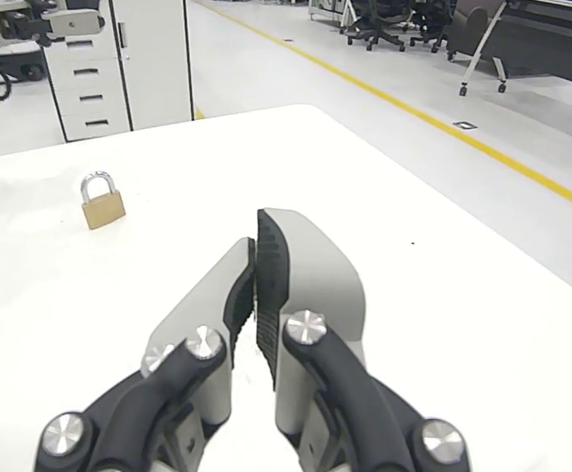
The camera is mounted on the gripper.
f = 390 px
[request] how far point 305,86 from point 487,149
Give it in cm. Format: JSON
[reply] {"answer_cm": 147.7}
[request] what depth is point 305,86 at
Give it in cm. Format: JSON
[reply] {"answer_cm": 320.8}
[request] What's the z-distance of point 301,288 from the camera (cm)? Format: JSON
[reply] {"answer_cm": 10.2}
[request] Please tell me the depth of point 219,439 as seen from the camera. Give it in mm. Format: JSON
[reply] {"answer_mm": 244}
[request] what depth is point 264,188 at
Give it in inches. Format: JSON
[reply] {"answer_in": 19.9}
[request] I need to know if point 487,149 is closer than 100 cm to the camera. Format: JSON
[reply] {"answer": false}
